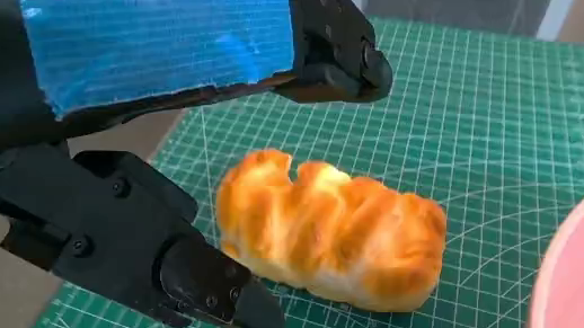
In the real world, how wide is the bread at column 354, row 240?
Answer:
about 5.7 cm
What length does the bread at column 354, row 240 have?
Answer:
about 10.6 cm
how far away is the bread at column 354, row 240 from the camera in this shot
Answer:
about 19.0 cm
